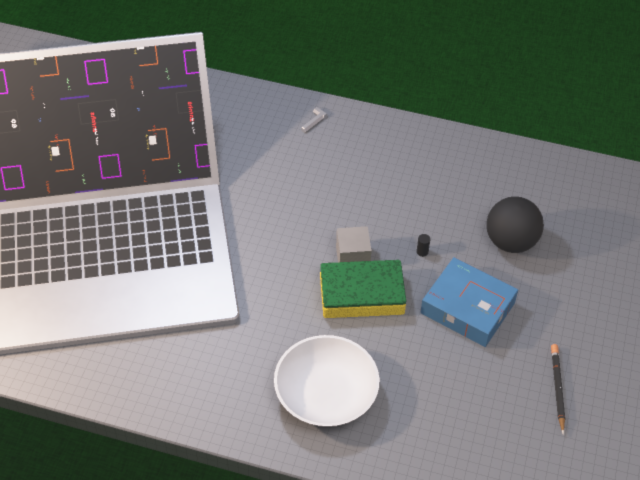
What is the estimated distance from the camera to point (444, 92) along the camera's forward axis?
2491mm

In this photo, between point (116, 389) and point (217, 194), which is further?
point (217, 194)

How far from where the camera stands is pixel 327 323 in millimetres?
1306

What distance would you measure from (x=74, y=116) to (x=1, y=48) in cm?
28.6

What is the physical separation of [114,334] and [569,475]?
1.686 ft

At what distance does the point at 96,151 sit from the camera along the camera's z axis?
138.1 centimetres

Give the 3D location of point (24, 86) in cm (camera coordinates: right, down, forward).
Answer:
(-34.5, -17.9, 134.3)

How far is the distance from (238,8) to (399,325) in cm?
151.1

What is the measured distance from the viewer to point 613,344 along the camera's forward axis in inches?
50.95

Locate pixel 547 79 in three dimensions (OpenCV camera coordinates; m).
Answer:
(0.498, -0.351, 2.520)

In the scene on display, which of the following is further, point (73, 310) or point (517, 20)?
point (517, 20)

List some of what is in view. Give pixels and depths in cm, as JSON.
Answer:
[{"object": "pencil", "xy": [558, 386], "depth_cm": 125.1}, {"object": "ball", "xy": [515, 224], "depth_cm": 132.3}]

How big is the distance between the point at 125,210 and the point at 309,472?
0.407m

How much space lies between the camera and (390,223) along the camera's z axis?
139.8 cm

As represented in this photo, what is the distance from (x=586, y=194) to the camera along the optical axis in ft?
4.693

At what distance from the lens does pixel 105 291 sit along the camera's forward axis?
1315 mm

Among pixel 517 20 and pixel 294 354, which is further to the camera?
pixel 517 20

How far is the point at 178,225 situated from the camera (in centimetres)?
137.6
